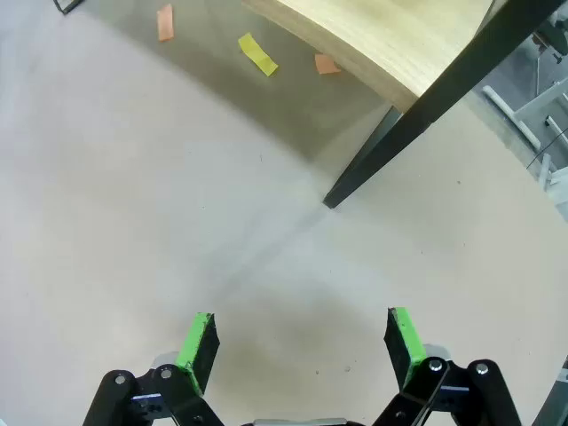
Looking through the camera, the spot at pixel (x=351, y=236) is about 25.9 centimetres away.
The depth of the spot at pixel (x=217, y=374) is 24.1 centimetres.
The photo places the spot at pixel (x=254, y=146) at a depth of 27.2 centimetres.
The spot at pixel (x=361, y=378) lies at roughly 24.0 centimetres from the camera.
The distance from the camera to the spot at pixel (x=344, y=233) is 25.9 centimetres.
